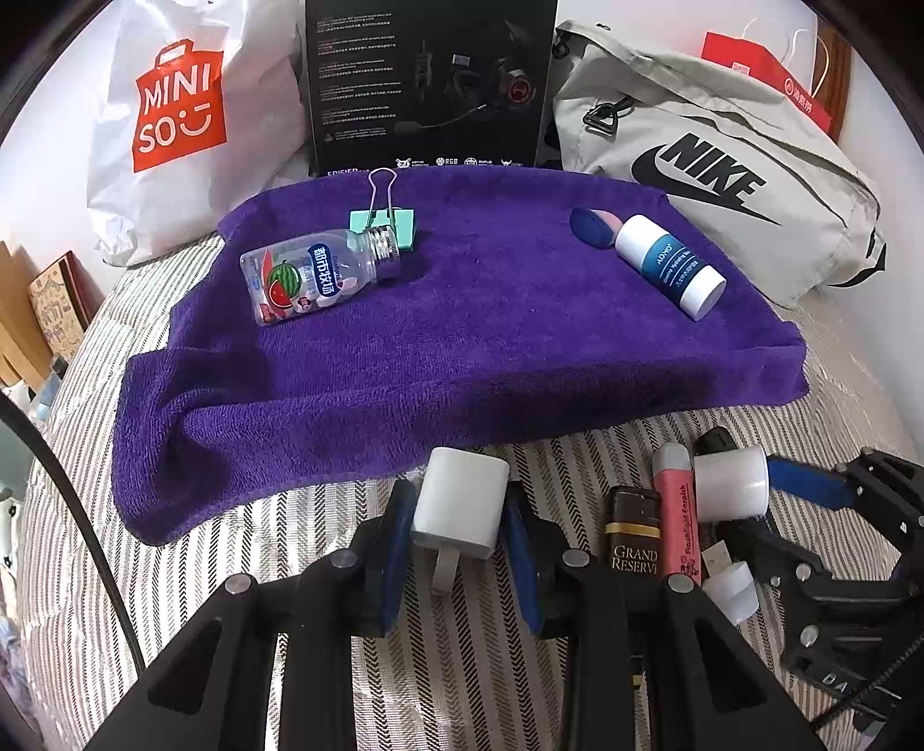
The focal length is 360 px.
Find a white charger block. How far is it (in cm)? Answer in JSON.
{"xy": [460, 501], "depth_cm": 10.2}
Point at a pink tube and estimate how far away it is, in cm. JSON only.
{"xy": [671, 460], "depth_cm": 12.6}
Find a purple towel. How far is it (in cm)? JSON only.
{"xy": [511, 330], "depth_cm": 17.1}
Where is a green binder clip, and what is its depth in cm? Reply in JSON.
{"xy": [376, 217], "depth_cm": 19.8}
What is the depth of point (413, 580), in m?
0.110
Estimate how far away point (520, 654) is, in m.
0.095
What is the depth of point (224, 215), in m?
0.224
